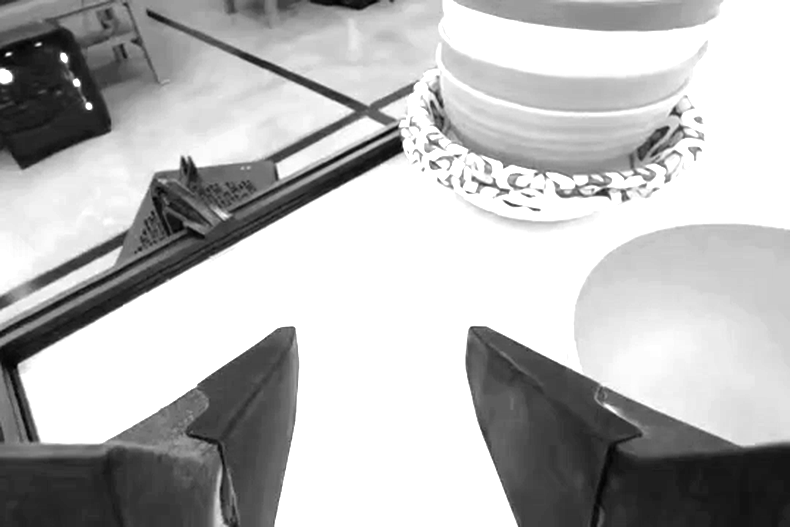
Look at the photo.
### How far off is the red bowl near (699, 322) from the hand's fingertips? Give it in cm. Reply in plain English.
approx 20.2 centimeters

